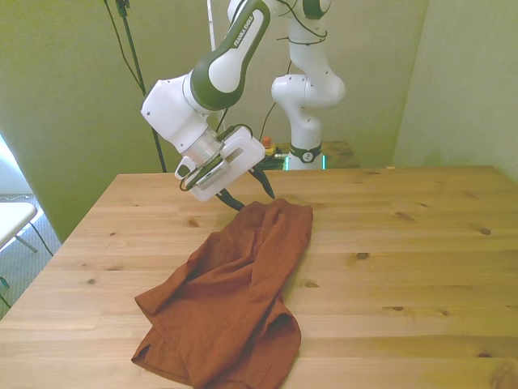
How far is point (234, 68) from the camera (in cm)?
58.9
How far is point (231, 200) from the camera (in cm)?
75.8
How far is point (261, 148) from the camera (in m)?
0.68
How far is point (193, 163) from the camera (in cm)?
67.5
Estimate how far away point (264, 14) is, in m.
0.64
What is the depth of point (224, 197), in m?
0.75
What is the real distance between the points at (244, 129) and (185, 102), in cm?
12.9
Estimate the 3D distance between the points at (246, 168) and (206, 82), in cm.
20.3
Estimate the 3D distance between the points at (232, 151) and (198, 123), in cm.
9.1
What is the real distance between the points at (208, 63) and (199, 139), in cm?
14.8
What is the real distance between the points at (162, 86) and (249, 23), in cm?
20.8
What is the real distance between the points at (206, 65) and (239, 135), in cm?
15.0
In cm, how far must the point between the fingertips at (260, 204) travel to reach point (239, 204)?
5.1
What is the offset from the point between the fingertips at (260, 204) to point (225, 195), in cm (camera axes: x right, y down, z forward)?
-8.2, -2.2, -2.1
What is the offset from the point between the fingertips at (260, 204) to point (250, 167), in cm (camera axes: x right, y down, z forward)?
-2.2, -8.4, -6.7
